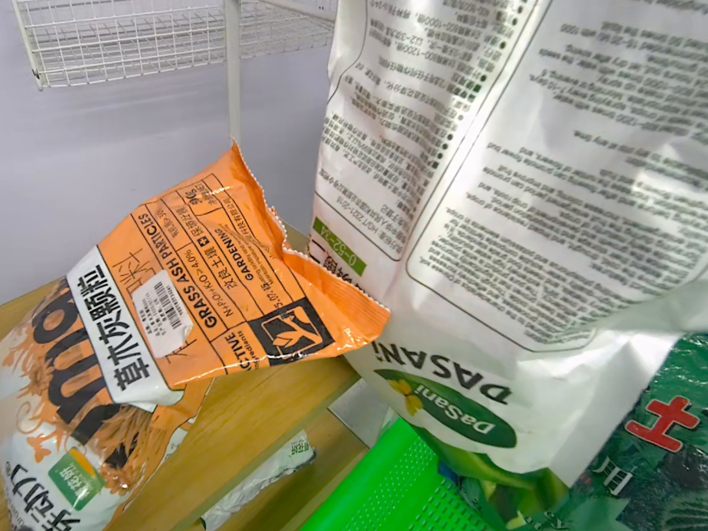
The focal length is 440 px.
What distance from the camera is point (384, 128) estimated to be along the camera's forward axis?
0.207m

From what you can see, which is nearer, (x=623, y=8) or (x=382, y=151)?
(x=623, y=8)

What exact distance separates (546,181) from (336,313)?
91mm

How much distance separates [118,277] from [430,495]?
36.6 centimetres

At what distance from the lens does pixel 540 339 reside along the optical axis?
0.606 feet

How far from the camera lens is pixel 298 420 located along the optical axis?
0.785 feet

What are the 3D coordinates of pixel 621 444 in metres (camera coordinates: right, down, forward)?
(0.168, 0.110, 0.321)

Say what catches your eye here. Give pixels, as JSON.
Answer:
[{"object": "smaller pale packet", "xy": [254, 485]}]

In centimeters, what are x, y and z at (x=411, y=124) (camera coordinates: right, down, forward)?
(2.1, -5.4, 19.7)

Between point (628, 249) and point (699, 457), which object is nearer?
point (628, 249)

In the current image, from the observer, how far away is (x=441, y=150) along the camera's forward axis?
0.189 m

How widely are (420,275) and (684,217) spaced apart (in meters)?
0.084

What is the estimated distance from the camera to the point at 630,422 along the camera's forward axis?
1.041ft

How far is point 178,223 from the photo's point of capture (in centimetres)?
21.3

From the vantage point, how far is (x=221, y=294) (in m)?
0.191

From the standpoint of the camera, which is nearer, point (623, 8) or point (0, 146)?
point (623, 8)

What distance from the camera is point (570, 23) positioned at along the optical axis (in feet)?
0.536
